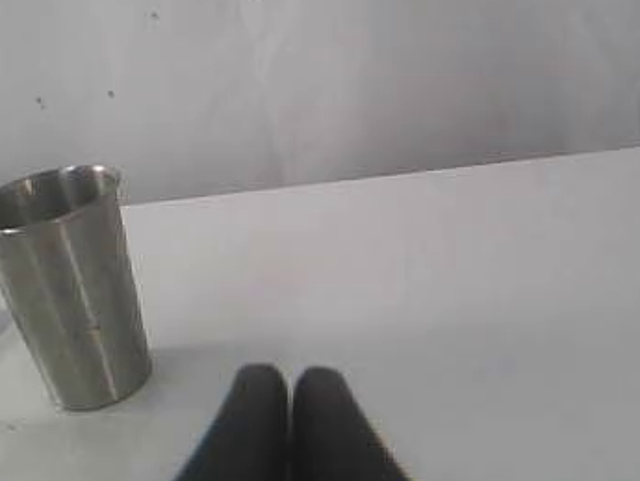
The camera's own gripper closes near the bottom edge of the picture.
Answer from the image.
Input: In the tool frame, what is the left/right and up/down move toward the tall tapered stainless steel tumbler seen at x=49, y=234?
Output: left by 11.3 cm, down by 9.7 cm
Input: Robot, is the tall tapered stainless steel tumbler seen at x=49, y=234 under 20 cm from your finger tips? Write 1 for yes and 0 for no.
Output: 0
